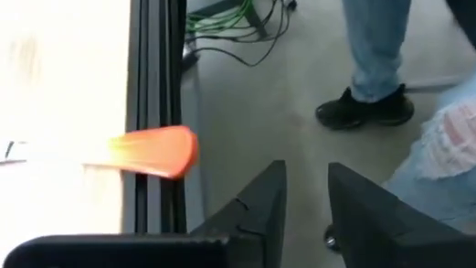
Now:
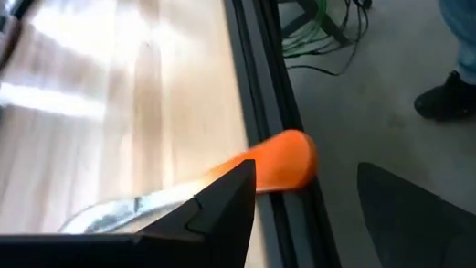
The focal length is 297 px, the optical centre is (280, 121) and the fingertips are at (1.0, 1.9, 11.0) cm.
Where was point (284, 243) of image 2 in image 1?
[139, 213]
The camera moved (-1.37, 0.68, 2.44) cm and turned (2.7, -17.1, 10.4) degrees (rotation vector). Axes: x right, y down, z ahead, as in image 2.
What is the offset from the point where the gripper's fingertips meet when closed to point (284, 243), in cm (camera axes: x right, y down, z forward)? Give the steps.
Match in image 1: (139, 213)
Lens distortion: small
Corrected for the turn = (139, 213) rotated by (-2.7, 17.1, -10.4) degrees = (253, 235)
Disparity in x = 253 - 284 = -31 px
Pixels from centre = 253 - 280 = -27 px
Depth = (focal length * move right - pixels from centre * move ahead) / disparity = (297 * (-1.37) - (-27) * 2.44) / (-31) = (-406.89 - (-65.88)) / (-31) = -341.01 / (-31) = 11.0 cm
Right of the camera = (x - centre x) * depth / focal length = (284 - 280) * 11.0 / 297 = 0.1 cm
Down from the camera = (y - centre y) * depth / focal length = (243 - 121) * 11.0 / 297 = 4.5 cm
Offset = (right, down, depth) - fingertips = (0.1, 4.5, 11.0) - (1.0, 1.9, 11.0) = (-0.9, 2.6, 0.0) cm
If I closed now, would that point be between the fingertips? no
